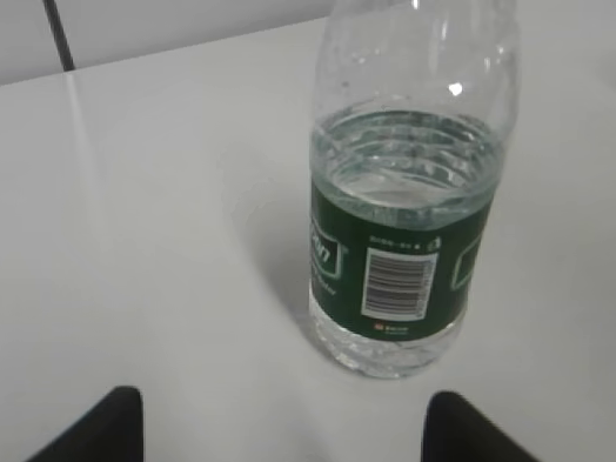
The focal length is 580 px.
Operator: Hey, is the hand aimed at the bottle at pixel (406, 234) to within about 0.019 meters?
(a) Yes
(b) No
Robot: (b) No
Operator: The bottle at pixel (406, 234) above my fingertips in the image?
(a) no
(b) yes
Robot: (b) yes
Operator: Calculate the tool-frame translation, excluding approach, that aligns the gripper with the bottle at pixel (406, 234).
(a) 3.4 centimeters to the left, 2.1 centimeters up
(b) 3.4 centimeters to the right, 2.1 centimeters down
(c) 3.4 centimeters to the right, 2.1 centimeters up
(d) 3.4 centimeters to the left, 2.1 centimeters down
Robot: (c) 3.4 centimeters to the right, 2.1 centimeters up
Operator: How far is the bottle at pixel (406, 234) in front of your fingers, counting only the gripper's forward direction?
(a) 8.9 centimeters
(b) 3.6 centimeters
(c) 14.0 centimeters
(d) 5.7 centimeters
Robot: (d) 5.7 centimeters
